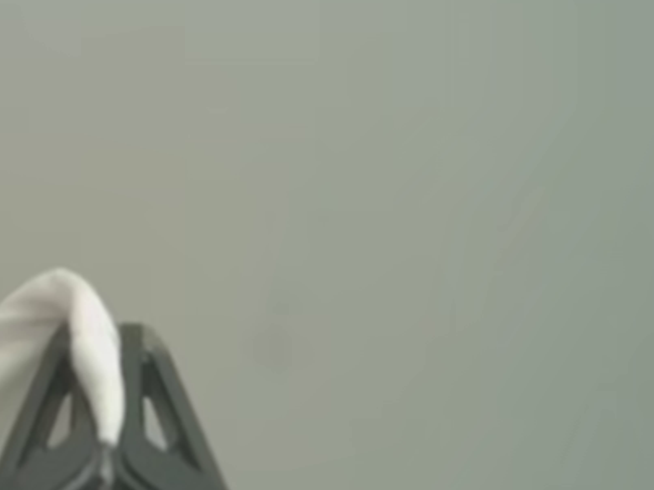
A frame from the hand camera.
How far from the camera would you say point (434,234) is (centimeters)?
43.7 cm.
For this image, determine the depth of point (598,275). (in centimeters)
45.0 cm.
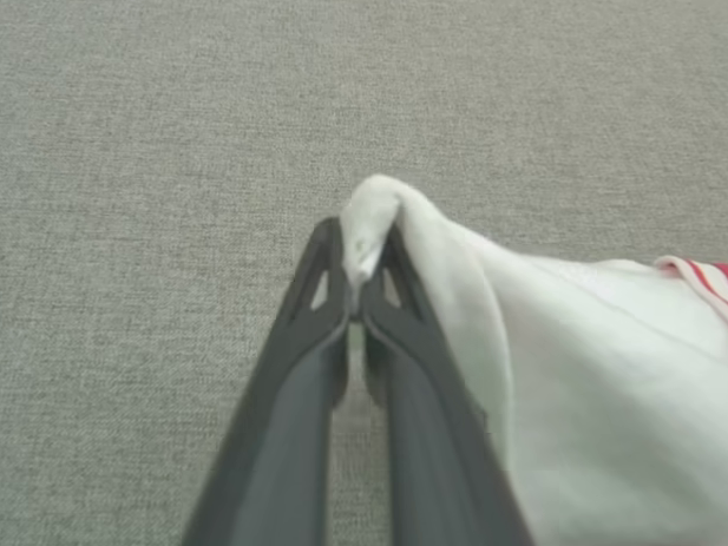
How far from the camera would you say point (120,459) is (centimeters)?
14.9 cm.
For this image, determine the depth of point (135,211). (in centimeters)
18.7 cm.
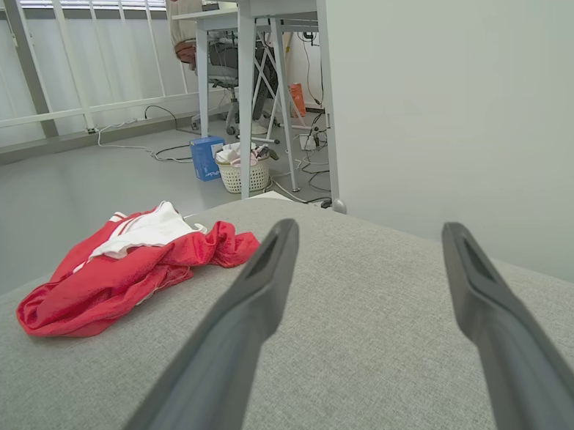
How far from the camera would you say point (363,383) is (centimeters)?
26.4 cm.
For this image, determine the depth of point (227,97). (in centimeters)
319.6 cm.
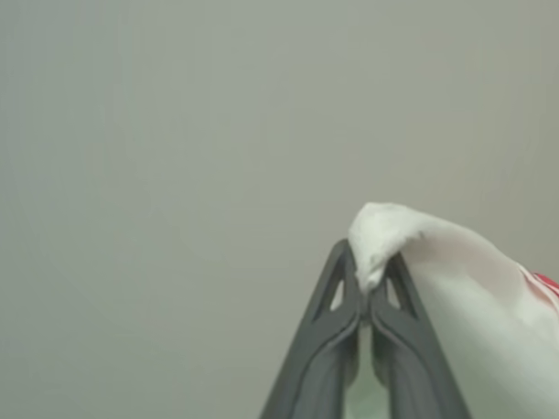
How far from the camera would you say point (118,176) is (centimeters)?
39.4 cm.
For this image, determine the depth of point (61,203). (in centimeters)
39.2 cm.
